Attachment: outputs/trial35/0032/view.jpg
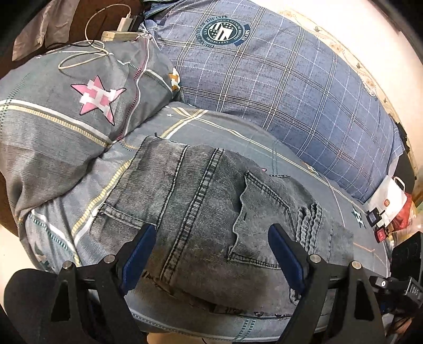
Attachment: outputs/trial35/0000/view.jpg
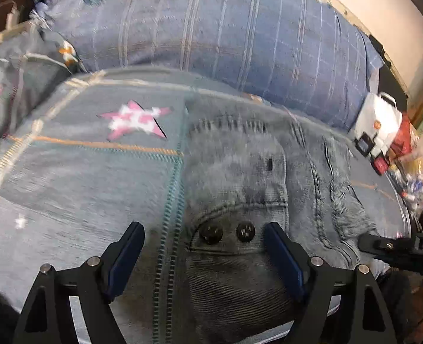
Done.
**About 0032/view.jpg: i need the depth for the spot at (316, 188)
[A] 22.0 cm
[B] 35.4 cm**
B

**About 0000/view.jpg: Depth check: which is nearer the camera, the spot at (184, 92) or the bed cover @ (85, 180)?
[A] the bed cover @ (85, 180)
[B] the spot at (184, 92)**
A

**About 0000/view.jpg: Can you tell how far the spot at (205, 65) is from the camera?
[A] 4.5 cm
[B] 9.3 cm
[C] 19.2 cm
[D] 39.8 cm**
D

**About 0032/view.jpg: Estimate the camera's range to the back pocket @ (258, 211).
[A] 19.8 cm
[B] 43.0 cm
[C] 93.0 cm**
A

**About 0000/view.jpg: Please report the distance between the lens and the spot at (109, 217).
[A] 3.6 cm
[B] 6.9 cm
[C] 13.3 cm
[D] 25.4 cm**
C

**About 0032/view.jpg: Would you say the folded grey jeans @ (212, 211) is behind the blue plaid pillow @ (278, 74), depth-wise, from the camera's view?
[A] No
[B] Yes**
A

